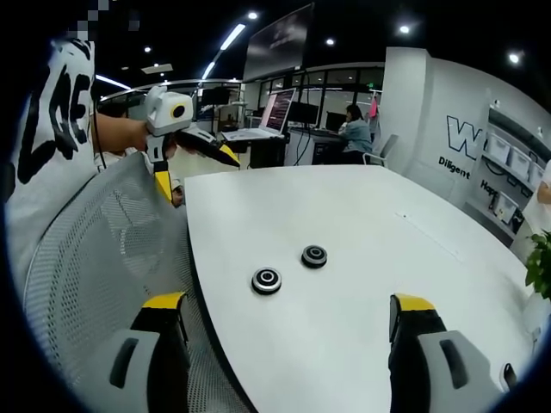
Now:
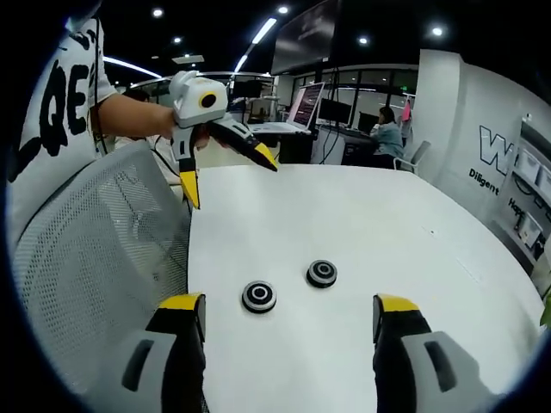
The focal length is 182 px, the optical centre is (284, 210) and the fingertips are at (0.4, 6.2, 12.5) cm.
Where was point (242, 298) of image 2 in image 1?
[252, 283]
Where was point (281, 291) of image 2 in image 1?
[283, 273]
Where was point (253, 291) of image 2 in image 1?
[262, 275]
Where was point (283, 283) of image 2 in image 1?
[283, 267]
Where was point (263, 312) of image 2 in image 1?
[272, 292]
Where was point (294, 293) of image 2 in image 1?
[294, 275]
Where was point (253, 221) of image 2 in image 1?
[241, 220]
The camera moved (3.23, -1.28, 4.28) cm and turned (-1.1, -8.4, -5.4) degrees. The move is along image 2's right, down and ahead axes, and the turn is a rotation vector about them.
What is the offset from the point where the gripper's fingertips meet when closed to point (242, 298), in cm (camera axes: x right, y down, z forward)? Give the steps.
In image 1: (252, 283)
Lens distortion: small
Without the rotation = (252, 283) rotated by (1.1, 8.4, 5.4) degrees = (273, 276)
Parallax in x = 273 - 242 = 31 px
Pixels from centre = 273 - 284 = -11 px
Depth = (focal length * move right - pixels from centre * move ahead) / parallax = (182 * 3.23 - (-11) * 4.28) / 31 = (587.86 - (-47.08)) / 31 = 634.94 / 31 = 20.5 cm
Right of the camera ~ -5.3 cm
Down from the camera ~ 11.1 cm
Offset = (right, down, depth) - fingertips = (-5.3, 11.1, 20.5) - (0.4, 6.2, 12.5) = (-5.7, 4.9, 8.0) cm
Would the fingertips close on that exact spot? no
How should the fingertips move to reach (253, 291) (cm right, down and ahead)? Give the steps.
In image 1: (262, 275)
Lens distortion: small
Without the rotation = (262, 275) rotated by (1.1, 8.4, 5.4) degrees = (283, 269)
Parallax in x = 283 - 253 = 30 px
Pixels from centre = 283 - 284 = -1 px
Depth = (focal length * move right - pixels from centre * move ahead) / parallax = (182 * 3.23 - (-1) * 4.28) / 30 = (587.86 - (-4.28)) / 30 = 592.14 / 30 = 19.7 cm
Right of the camera ~ -3.6 cm
Down from the camera ~ 9.5 cm
Offset = (right, down, depth) - fingertips = (-3.6, 9.5, 19.7) - (0.4, 6.2, 12.5) = (-4.0, 3.3, 7.2) cm
Would the fingertips close on that exact spot? no
